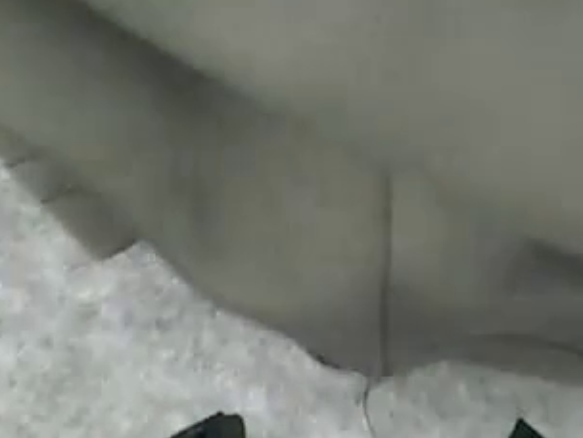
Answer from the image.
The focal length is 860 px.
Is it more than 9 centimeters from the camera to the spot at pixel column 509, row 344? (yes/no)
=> yes
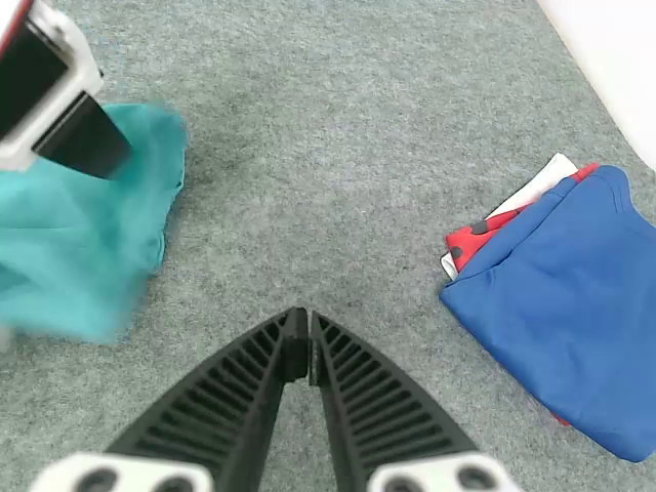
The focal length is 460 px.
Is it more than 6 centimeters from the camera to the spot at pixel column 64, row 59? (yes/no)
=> yes
